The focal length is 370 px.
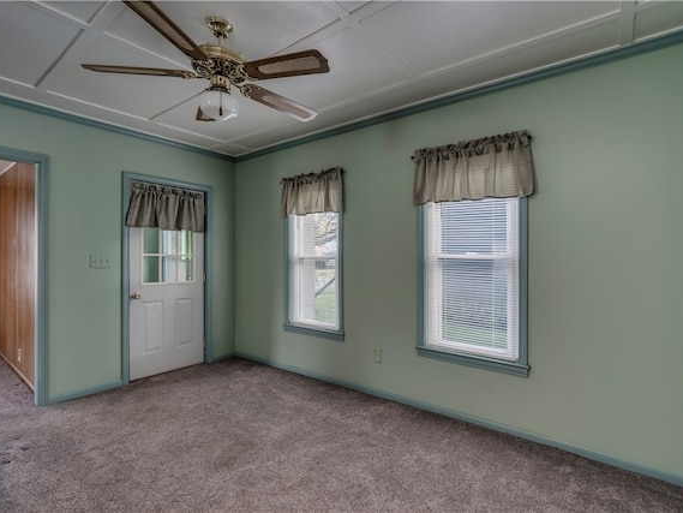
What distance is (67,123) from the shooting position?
11.2ft

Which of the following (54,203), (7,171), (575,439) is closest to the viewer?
(575,439)

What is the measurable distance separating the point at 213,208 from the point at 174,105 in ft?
5.14

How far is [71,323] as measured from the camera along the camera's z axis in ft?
11.3

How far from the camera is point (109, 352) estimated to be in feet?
12.1

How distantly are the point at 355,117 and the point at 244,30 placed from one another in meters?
1.47

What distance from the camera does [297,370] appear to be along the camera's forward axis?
4083 millimetres

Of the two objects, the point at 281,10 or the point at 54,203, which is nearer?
the point at 281,10

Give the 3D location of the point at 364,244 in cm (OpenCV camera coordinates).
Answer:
(22, -11, 348)

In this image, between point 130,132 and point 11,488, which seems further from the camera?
point 130,132

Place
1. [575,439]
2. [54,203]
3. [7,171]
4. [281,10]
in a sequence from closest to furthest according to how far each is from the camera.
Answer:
[281,10]
[575,439]
[54,203]
[7,171]

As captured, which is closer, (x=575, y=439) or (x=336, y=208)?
(x=575, y=439)

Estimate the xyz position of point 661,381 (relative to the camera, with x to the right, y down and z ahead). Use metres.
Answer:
(1.89, 0.73, 2.09)

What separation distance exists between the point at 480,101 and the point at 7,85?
141 inches

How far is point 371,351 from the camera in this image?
3443 millimetres

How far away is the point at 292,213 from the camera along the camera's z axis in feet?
13.2

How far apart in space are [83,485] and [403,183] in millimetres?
3016

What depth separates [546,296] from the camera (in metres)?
2.50

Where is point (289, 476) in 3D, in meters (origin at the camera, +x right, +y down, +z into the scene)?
(-0.31, 1.32, 2.22)

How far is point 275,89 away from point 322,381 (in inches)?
109

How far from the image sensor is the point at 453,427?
9.10 ft

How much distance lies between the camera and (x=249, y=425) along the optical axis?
113 inches

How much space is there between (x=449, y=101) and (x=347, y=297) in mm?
1960
